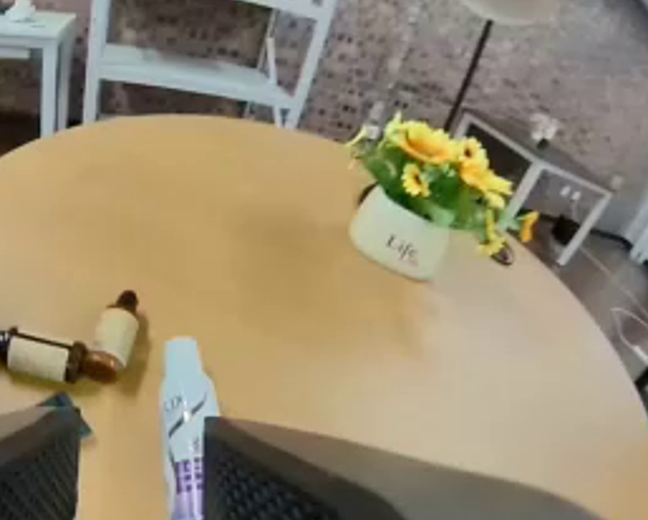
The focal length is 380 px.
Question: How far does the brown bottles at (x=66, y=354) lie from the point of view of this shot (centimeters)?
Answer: 20 centimetres

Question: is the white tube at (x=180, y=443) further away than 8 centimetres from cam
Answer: yes

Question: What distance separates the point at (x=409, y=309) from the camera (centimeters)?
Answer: 47 centimetres

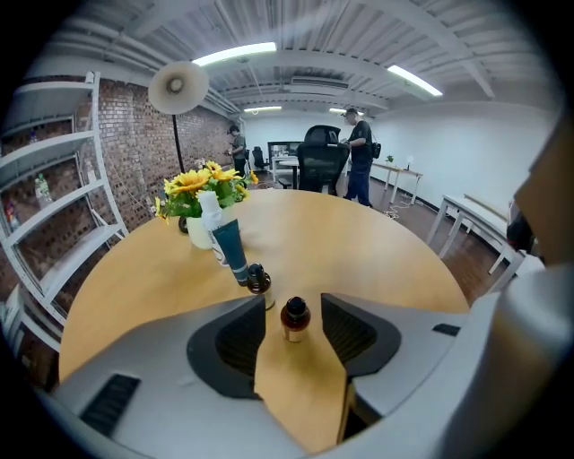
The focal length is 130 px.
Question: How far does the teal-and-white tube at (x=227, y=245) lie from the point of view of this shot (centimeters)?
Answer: 17 centimetres

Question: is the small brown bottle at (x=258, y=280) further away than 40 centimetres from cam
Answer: no

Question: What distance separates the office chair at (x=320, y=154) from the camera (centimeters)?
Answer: 100 centimetres

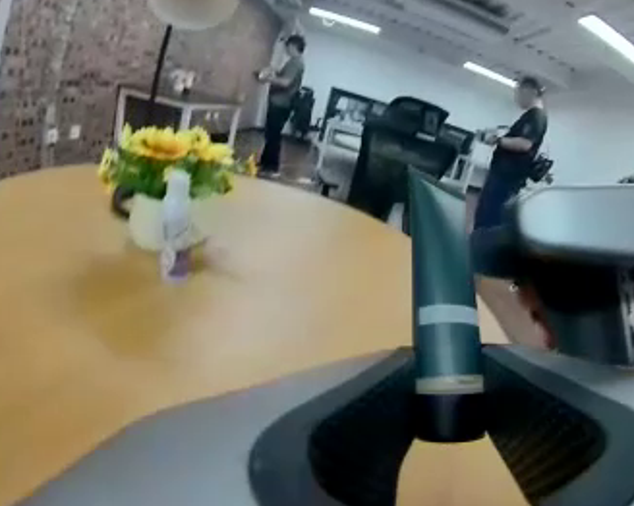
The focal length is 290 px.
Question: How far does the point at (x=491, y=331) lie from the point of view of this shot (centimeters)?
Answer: 41 centimetres

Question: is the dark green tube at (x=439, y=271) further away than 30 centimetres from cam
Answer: no

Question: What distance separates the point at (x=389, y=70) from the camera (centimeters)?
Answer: 446 centimetres

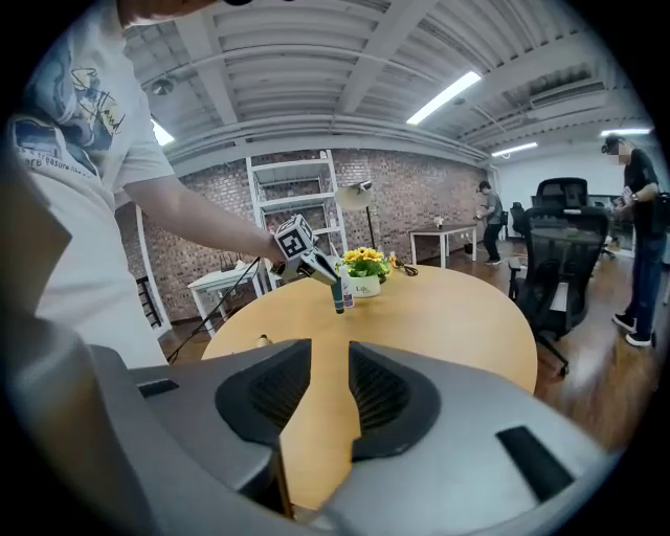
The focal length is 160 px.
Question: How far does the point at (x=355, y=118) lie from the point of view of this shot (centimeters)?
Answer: 182 centimetres

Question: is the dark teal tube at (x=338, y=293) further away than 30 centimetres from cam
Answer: yes

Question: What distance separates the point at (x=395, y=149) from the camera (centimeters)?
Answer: 258 centimetres

